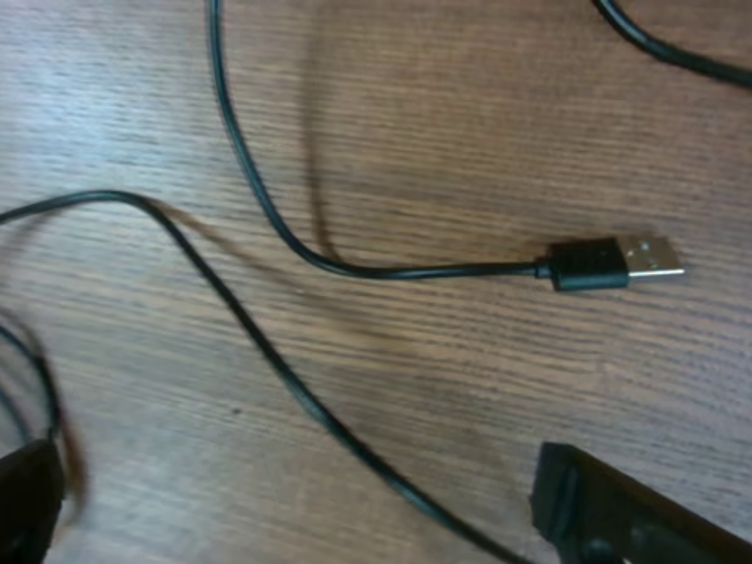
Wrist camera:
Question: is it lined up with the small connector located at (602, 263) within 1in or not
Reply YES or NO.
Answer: NO.

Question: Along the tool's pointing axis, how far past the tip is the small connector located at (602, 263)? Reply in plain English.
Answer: Depth-wise, along the approach, the small connector located at (602, 263) lies in front of the fingers by 4.4cm.

